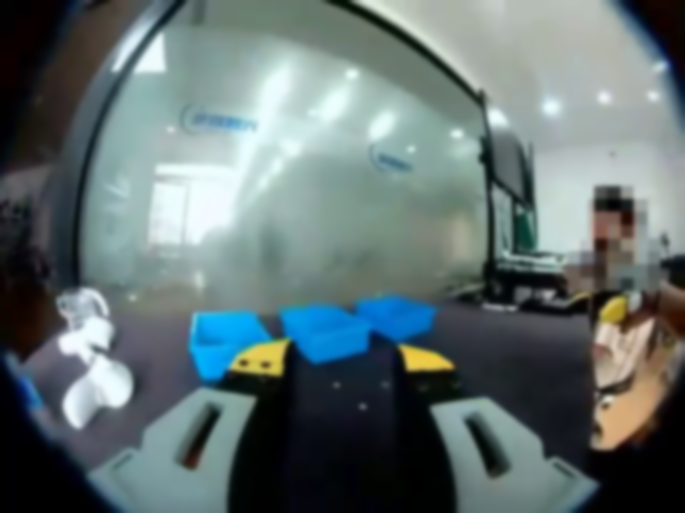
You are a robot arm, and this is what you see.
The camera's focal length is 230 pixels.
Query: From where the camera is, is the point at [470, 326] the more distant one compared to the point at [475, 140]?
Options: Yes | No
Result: No
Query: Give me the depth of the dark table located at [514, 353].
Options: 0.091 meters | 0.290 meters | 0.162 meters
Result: 0.290 meters
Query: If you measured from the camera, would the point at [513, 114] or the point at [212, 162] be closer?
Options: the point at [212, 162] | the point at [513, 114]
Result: the point at [212, 162]
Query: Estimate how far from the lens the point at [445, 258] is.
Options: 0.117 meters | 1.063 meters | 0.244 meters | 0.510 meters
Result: 1.063 meters
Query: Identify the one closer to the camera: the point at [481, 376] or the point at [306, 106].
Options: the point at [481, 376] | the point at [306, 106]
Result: the point at [481, 376]
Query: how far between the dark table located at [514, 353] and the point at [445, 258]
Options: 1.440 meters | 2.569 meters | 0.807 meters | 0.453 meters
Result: 0.807 meters
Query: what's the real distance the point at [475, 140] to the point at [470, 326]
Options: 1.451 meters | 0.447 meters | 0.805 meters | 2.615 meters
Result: 1.451 meters
